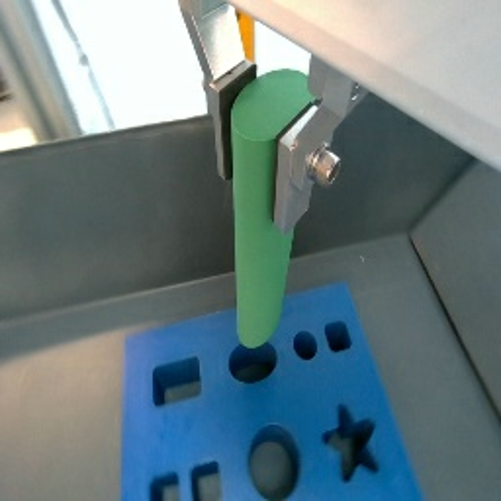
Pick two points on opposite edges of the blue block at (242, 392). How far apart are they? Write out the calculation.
True size ≈ 23.1 cm
Edges: (124, 392), (382, 392)
Size in the image = 382 - 124 = 258 px
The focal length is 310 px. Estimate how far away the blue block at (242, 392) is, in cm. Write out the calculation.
Depth = focal length * true size / size in the image = 310 * 23.1 / 258 = 27.8 cm
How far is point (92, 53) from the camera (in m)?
0.36
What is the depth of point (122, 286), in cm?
36.7
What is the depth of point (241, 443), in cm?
25.2
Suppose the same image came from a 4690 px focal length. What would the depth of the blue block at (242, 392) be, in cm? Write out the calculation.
Depth = focal length * true size / size in the image = 4690 * 23.1 / 258 = 419.9 cm
